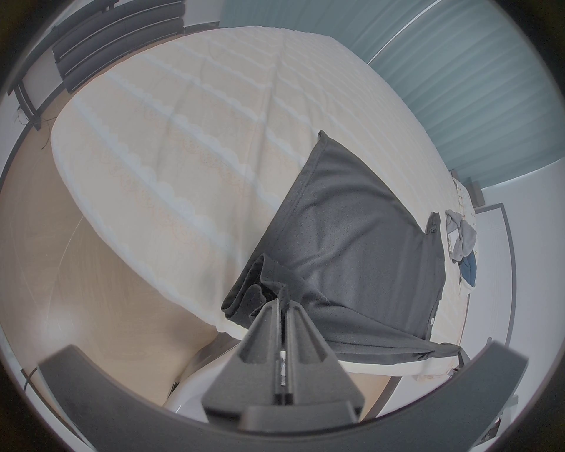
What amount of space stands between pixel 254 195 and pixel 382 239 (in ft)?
0.710

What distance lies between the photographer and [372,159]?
0.911 ft

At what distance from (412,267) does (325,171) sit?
0.280 meters

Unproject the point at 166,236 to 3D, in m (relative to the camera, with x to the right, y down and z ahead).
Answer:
(-0.110, 0.010, 0.126)

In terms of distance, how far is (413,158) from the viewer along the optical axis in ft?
1.323

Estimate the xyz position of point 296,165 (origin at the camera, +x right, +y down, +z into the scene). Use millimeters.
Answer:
(20, -81, 197)

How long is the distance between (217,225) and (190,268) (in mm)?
49

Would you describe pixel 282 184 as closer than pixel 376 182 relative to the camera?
Yes

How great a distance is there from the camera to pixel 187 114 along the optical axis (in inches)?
5.90

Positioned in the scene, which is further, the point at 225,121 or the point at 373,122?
the point at 373,122

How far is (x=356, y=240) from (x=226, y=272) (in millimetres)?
176

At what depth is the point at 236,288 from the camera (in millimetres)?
135

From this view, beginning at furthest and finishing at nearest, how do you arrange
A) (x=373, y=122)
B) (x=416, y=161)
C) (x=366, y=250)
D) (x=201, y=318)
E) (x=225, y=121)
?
(x=416, y=161) > (x=373, y=122) > (x=366, y=250) > (x=225, y=121) > (x=201, y=318)

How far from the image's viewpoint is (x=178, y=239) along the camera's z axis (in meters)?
0.130

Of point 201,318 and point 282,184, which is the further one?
point 282,184

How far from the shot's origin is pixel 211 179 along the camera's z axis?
0.150 meters

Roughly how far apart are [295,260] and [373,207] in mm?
171

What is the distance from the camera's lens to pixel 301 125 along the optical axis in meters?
0.217

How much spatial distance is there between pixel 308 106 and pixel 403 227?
30.4 cm

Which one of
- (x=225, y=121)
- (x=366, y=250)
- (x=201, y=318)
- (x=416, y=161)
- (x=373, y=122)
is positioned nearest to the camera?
(x=201, y=318)

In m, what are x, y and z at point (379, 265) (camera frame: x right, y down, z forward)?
(0.158, 0.064, 0.217)

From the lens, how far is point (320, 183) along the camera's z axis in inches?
7.87

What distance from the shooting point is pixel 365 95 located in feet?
1.209
